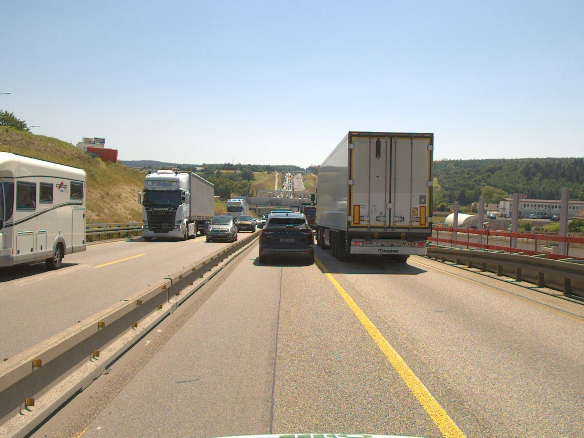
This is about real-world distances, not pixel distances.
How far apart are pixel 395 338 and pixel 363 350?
3.15 feet

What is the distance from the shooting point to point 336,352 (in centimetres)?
671

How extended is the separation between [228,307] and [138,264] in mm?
8677

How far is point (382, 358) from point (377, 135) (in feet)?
38.8

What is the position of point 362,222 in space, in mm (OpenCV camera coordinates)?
(2082, 100, 17473)

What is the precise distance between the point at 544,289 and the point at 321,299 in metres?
5.24

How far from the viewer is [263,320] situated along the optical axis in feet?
28.5

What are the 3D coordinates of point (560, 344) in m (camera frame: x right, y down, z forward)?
(3.31, 1.47, 7.25)

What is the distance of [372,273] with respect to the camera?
1599cm

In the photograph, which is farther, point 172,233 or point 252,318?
point 172,233

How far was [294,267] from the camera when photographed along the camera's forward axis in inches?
692

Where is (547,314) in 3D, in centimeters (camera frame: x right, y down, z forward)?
(420, 149, 968)

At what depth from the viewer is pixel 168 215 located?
34687 mm

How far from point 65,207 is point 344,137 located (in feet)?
28.3

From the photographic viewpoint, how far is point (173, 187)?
114 ft

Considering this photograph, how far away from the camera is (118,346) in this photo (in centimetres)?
624

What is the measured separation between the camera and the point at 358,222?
57.5 ft

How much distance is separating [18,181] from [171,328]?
761 centimetres

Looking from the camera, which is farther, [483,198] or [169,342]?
[483,198]

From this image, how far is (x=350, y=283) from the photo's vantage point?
13559mm

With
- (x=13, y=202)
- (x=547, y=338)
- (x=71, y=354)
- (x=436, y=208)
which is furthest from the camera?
(x=436, y=208)

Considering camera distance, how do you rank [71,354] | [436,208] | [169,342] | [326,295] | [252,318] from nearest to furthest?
1. [71,354]
2. [169,342]
3. [252,318]
4. [326,295]
5. [436,208]

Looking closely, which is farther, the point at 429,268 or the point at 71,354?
the point at 429,268
